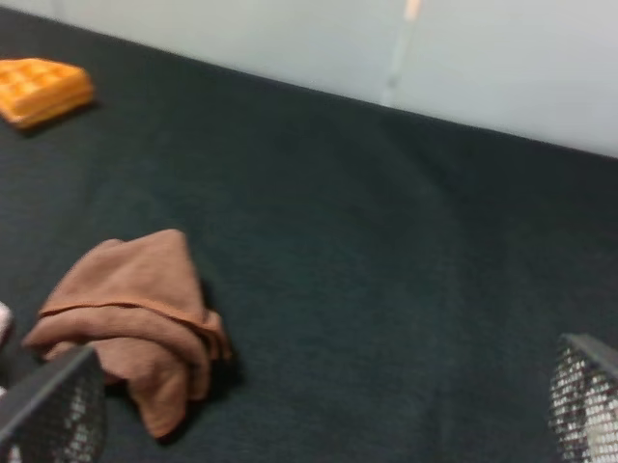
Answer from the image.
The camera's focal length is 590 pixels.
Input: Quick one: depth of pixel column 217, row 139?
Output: Roughly 59.1 cm from the viewpoint.
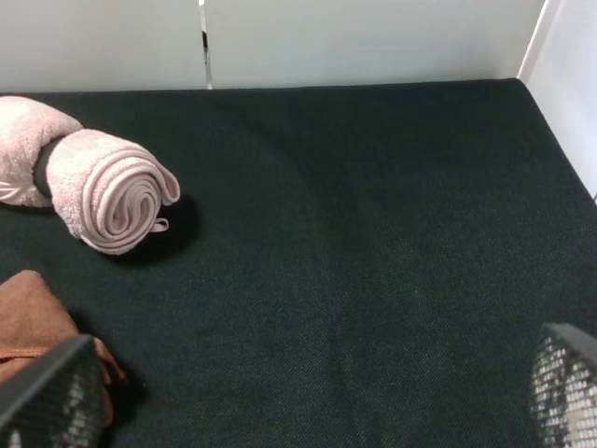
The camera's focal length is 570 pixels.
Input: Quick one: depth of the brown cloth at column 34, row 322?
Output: Roughly 37.3 cm from the viewpoint.
